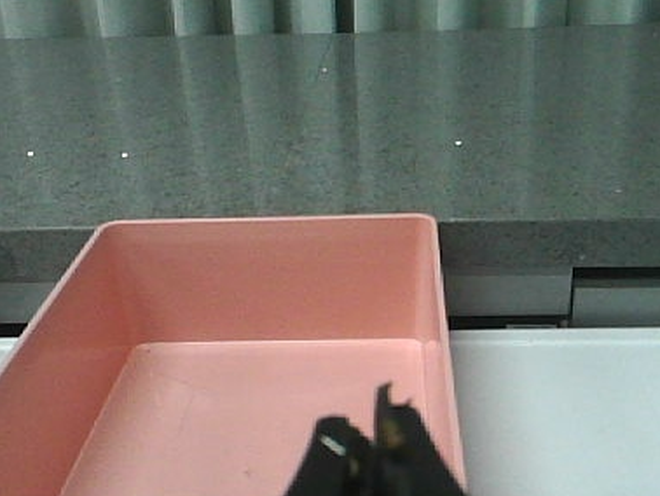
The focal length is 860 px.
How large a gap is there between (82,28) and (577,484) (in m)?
1.038

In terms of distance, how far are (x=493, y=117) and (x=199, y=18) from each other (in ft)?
1.846

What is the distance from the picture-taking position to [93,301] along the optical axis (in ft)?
1.911

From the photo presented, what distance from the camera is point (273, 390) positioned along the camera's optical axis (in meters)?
0.596

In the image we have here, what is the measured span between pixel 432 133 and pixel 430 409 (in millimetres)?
348

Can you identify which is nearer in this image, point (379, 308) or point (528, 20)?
point (379, 308)

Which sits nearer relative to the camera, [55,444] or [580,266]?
[55,444]

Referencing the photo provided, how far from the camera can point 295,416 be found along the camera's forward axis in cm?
56.9

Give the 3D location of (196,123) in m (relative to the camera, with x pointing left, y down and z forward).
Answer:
(0.133, -0.124, 0.859)

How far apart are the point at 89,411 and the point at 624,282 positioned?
1.283ft

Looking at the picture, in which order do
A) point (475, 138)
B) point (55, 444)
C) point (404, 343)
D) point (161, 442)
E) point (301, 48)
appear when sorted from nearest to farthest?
point (55, 444) < point (161, 442) < point (404, 343) < point (475, 138) < point (301, 48)

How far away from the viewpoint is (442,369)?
1.448 feet

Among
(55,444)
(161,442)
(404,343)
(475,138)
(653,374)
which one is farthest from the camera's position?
(475,138)

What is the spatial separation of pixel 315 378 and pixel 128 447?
0.442 ft

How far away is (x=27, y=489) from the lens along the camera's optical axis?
0.475 meters

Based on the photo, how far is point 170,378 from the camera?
0.615 metres

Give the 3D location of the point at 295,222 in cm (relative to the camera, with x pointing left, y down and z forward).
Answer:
(2.4, -1.8, 60.6)

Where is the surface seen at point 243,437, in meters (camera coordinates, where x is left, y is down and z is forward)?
(0.055, 0.121, 0.551)

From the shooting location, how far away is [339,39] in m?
1.168

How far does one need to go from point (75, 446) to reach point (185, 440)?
0.067m

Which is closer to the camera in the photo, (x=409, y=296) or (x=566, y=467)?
(x=566, y=467)

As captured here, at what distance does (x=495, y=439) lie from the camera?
0.542 meters

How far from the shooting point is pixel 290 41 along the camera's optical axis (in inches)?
46.04
